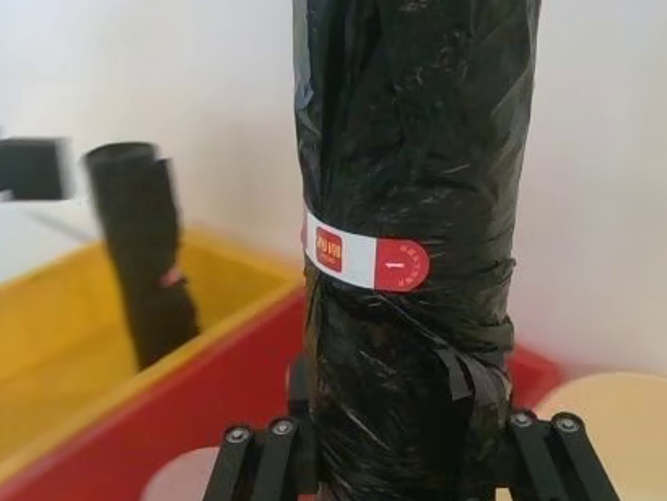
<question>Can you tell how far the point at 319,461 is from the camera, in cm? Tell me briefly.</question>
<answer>The point at 319,461 appears at a camera distance of 14.7 cm.</answer>
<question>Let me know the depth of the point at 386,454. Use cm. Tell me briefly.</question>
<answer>Along the camera's viewing axis, the point at 386,454 is 13.5 cm out.</answer>
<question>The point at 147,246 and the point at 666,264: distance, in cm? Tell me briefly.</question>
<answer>The point at 666,264 lies at a distance from the point at 147,246 of about 29.5 cm.</answer>
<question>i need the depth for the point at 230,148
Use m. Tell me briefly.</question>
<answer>The camera is separated from the point at 230,148 by 0.472 m.</answer>
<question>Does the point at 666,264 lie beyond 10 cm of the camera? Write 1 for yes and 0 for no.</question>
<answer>1</answer>
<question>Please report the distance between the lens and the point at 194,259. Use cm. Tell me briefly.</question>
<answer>The point at 194,259 lies at roughly 49.6 cm from the camera.</answer>
